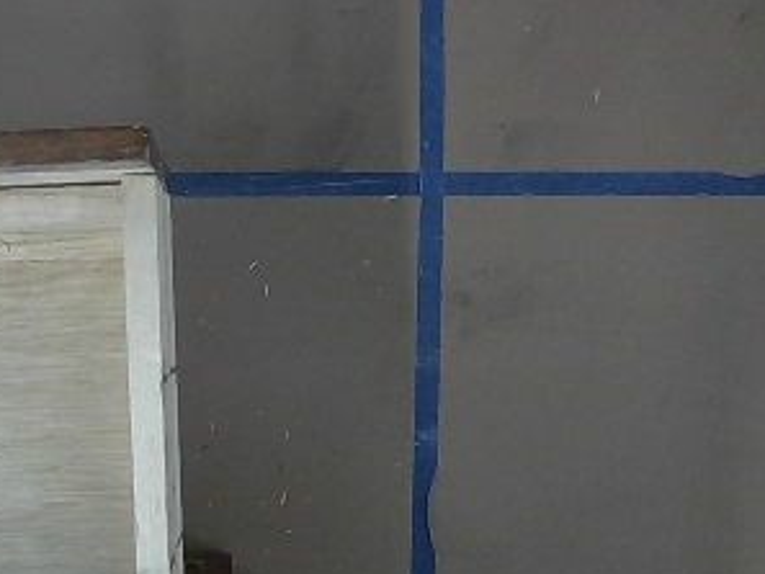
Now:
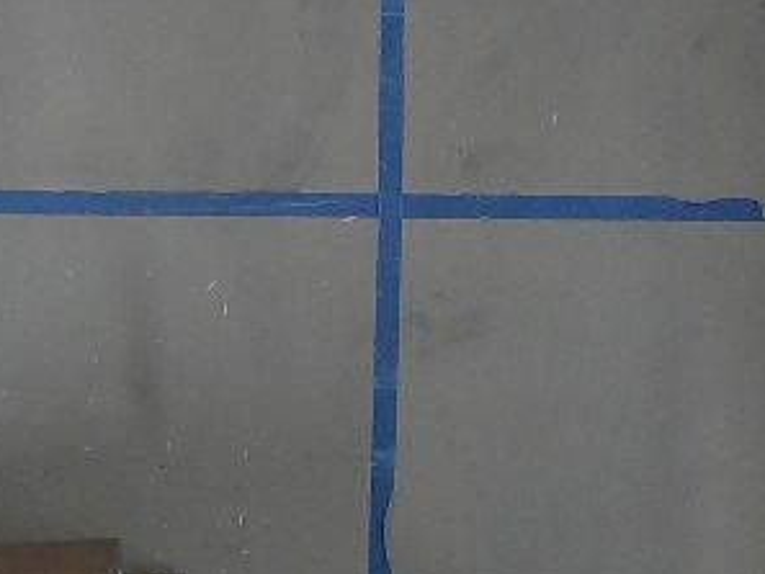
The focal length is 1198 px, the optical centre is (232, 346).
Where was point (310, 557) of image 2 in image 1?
[354, 535]
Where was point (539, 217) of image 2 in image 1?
[583, 194]
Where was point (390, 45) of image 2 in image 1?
[431, 22]
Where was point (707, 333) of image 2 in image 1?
[753, 309]
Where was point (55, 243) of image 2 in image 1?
hidden
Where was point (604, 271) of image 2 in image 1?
[648, 247]
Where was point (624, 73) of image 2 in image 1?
[668, 47]
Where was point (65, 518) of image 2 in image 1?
hidden
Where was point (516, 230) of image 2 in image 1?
[560, 207]
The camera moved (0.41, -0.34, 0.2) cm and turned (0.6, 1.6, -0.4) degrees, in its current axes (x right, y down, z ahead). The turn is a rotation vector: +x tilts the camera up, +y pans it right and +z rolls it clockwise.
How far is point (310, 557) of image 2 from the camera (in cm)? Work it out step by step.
Match in image 1: (354, 535)
Lens distortion: small
Corrected for the turn = (354, 535) rotated by (-0.6, -1.6, 0.4) degrees = (319, 548)
Parallax in x = 319 - 310 = 9 px, too small to triangulate
Depth ~ 49.8 cm
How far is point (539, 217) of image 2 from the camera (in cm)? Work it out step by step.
Match in image 1: (583, 194)
Lens distortion: small
Corrected for the turn = (583, 194) rotated by (-0.6, -1.6, 0.4) degrees = (548, 210)
Parallax in x = 548 - 539 = 9 px, too small to triangulate
Depth ~ 48.9 cm
